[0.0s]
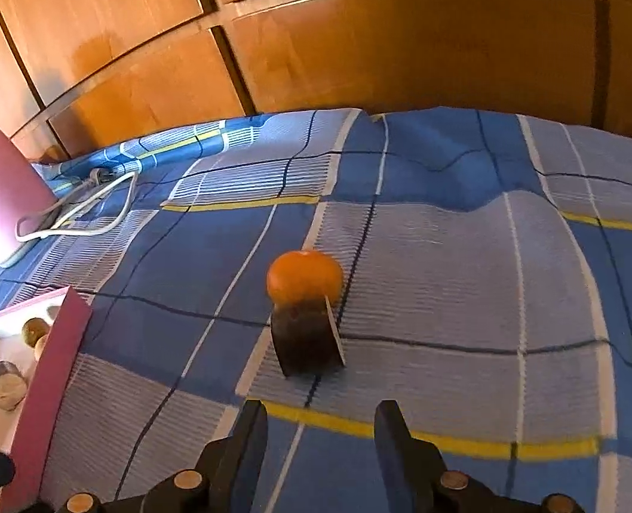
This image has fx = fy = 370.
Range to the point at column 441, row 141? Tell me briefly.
The depth is 27.4 centimetres.
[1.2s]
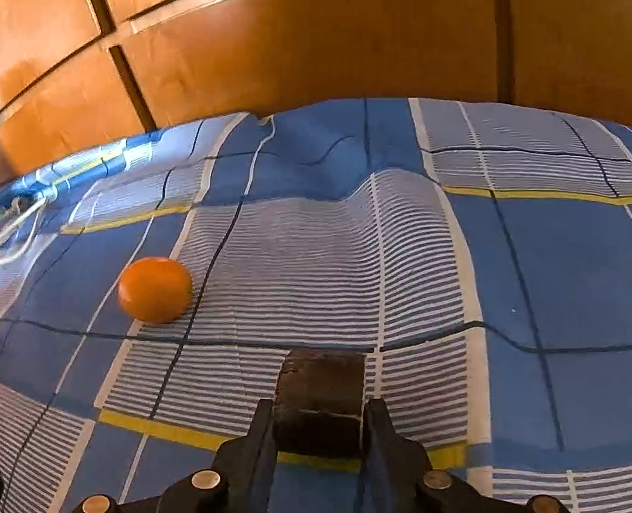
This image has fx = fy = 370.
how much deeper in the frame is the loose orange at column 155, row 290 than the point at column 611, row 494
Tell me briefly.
by 9.0 centimetres
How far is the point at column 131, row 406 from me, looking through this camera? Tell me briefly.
It's about 14.3 centimetres away.
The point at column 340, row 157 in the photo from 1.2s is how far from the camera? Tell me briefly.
Roughly 23.8 centimetres.
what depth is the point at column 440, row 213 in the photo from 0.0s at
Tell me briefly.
Around 22.7 centimetres.
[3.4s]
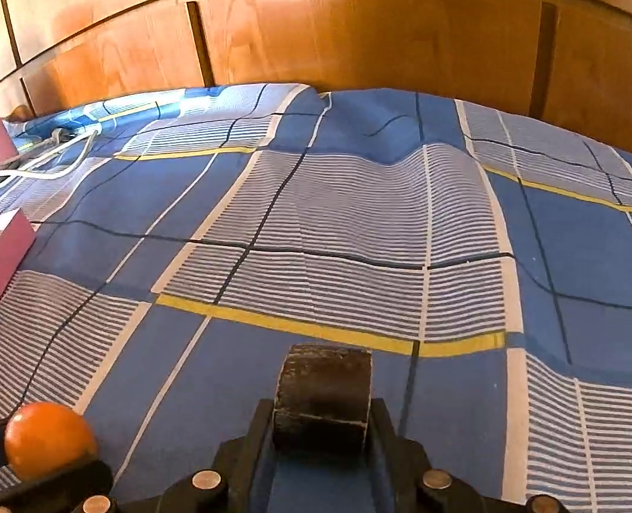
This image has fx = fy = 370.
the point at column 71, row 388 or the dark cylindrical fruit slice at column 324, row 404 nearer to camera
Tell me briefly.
the dark cylindrical fruit slice at column 324, row 404
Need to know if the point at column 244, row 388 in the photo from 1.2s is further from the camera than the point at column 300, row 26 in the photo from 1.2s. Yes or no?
No
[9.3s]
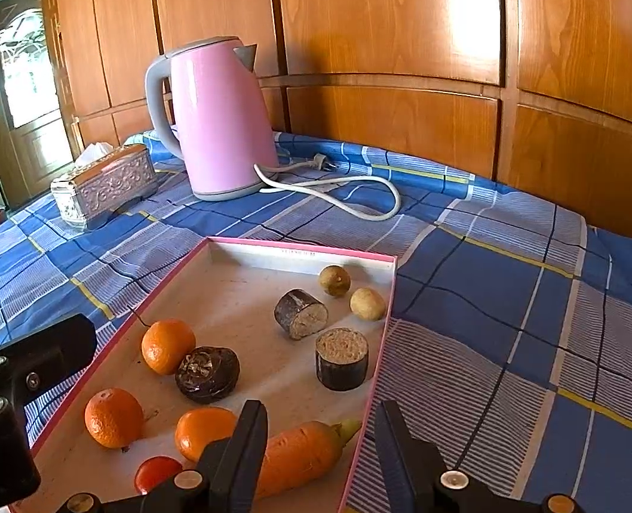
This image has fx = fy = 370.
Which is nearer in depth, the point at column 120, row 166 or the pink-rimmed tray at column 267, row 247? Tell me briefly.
the pink-rimmed tray at column 267, row 247
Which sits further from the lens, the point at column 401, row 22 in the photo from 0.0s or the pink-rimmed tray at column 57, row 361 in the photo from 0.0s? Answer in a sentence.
I think the point at column 401, row 22 in the photo from 0.0s.
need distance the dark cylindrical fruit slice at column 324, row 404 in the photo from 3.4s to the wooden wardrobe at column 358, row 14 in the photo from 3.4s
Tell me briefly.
Roughly 38.1 centimetres in a straight line.
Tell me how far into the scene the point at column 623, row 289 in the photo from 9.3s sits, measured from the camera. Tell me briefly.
Estimated at 28.7 centimetres.
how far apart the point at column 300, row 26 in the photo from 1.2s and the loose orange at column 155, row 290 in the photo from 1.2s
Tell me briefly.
Straight line: 27.6 centimetres.
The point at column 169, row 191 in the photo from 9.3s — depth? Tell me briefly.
It's roughly 59.9 centimetres from the lens.
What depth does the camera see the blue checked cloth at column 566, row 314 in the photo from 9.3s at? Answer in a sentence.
The blue checked cloth at column 566, row 314 in the photo from 9.3s sits about 27.6 centimetres away.
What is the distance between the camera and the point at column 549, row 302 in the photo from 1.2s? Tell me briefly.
It's 13.8 centimetres away.
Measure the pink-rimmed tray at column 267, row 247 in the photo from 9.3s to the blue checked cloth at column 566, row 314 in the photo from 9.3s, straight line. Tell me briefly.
Close to 28.6 centimetres.
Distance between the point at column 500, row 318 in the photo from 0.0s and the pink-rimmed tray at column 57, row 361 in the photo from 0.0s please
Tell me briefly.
Just about 27.0 centimetres.
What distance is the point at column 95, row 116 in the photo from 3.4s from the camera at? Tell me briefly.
Approximately 45.3 centimetres.
